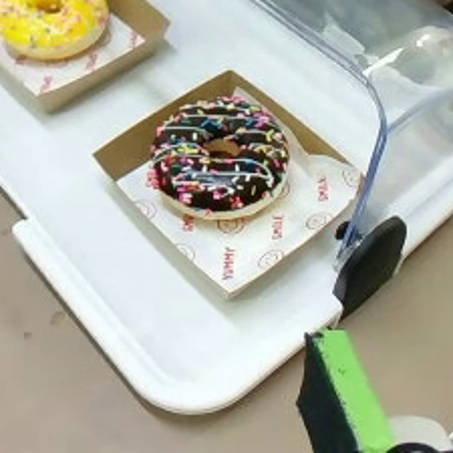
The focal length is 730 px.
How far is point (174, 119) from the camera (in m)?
0.50
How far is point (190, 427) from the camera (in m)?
0.40
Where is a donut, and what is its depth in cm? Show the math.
Location: (222, 156)
Edge pixels: (154, 158), (288, 158)
Apparent size = 288 - 154 = 134 px
Actual size ~ 8.9 cm
Depth = focal length * actual size / apparent size = 730 * 8.9 / 134 = 48.5 cm
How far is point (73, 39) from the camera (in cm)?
56.2
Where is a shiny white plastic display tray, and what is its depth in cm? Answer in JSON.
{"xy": [190, 349], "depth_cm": 42.3}
